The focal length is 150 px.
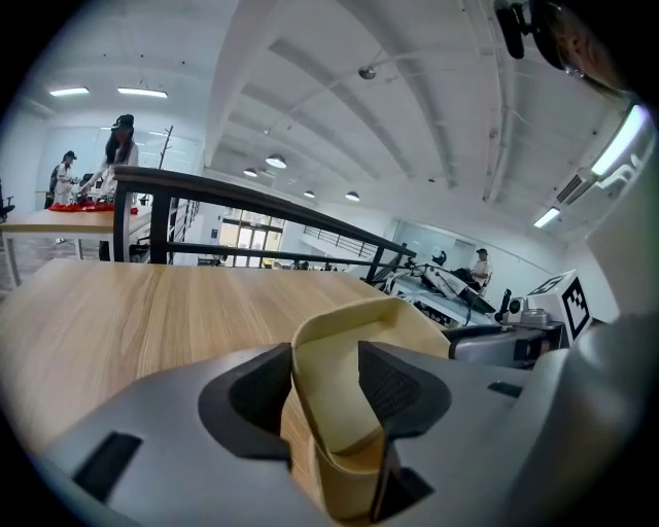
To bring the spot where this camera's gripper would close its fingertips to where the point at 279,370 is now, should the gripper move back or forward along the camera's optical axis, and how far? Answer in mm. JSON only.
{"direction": "back", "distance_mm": 34}

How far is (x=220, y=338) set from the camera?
0.700 ft

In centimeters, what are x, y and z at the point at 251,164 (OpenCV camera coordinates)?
(-315.4, -422.5, 540.0)

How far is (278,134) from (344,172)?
2930 mm

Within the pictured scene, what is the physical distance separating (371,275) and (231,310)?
1.251m

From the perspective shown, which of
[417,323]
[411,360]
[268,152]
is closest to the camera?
[411,360]

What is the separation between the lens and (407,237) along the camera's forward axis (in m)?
5.586

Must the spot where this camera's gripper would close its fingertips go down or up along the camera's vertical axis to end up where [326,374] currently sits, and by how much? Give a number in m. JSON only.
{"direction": "down", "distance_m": 0.037}

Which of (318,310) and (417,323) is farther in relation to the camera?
(318,310)

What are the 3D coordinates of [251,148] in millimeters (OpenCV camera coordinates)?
(-2858, -4408, 4686)

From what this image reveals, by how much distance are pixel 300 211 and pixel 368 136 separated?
4370 mm

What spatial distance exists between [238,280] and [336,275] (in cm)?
46.4

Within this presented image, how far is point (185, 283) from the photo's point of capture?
0.298 m

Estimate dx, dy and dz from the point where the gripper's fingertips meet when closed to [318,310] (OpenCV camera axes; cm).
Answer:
(-3.3, 6.4, 29.5)

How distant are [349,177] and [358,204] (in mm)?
1244

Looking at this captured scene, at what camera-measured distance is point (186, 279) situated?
31.4 centimetres

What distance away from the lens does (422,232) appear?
5233 mm

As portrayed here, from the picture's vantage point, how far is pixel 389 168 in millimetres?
4658

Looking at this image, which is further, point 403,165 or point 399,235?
point 399,235

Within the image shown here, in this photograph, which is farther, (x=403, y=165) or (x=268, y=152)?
(x=268, y=152)

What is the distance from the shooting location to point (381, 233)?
231.27 inches

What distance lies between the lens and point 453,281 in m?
0.966

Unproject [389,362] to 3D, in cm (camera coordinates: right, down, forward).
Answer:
(3.1, 4.8, 6.8)

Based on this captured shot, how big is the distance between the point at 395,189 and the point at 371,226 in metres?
1.731

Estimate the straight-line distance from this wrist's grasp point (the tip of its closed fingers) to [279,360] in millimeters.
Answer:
48

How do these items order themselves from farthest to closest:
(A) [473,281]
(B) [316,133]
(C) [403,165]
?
(C) [403,165] → (B) [316,133] → (A) [473,281]

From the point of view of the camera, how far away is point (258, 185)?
6056 mm
